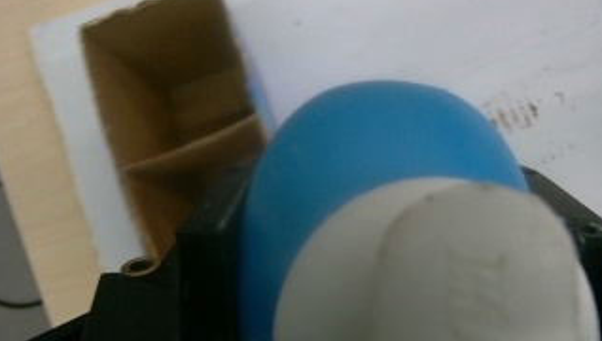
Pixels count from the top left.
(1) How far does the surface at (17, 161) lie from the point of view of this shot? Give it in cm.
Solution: around 47.6cm
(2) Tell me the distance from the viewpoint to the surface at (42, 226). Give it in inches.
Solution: around 18.5in
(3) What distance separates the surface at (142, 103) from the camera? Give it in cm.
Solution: around 35.7cm
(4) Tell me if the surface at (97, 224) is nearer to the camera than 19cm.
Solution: nope
